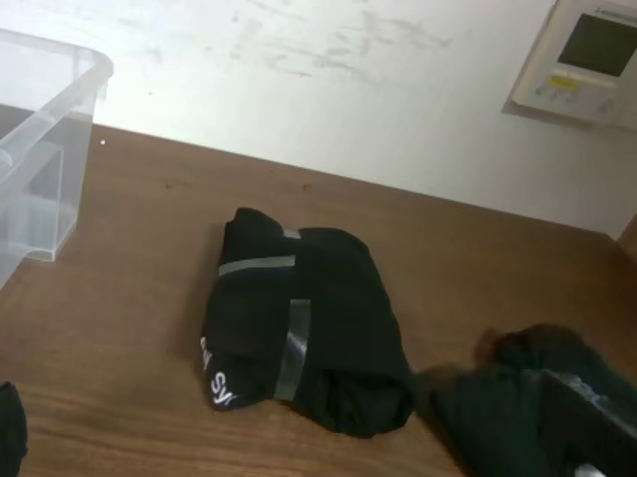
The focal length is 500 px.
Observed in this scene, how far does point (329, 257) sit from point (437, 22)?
339 millimetres

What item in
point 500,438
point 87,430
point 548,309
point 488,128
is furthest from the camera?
point 488,128

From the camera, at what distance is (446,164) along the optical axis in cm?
65.4

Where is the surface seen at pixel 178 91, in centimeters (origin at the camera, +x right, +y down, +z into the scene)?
(-16.4, -17.2, 55.9)

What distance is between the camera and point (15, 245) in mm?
290

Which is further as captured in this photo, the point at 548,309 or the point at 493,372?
the point at 548,309

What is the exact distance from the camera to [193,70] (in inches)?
21.56

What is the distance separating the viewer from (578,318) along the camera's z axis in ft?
1.698

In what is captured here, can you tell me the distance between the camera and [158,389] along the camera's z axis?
0.286 meters

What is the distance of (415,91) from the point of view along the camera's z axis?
59.5cm

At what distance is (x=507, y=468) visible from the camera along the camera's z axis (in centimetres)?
28.9

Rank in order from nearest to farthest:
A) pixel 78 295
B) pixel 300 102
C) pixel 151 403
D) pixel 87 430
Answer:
pixel 87 430 → pixel 151 403 → pixel 78 295 → pixel 300 102

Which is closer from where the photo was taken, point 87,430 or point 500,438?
point 87,430

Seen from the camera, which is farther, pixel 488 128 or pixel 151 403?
pixel 488 128

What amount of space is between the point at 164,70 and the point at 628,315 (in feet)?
1.854

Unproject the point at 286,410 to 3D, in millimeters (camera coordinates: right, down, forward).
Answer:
(-20, 106, 304)

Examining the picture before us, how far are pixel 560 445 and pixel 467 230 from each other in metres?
0.554

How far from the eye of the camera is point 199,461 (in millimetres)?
257

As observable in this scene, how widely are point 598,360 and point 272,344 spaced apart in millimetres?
241

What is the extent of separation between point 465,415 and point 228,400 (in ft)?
0.473

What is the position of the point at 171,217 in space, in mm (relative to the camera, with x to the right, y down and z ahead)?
(-138, -19, 446)

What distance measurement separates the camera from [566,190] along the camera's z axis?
69.6 cm

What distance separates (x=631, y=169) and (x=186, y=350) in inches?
25.10
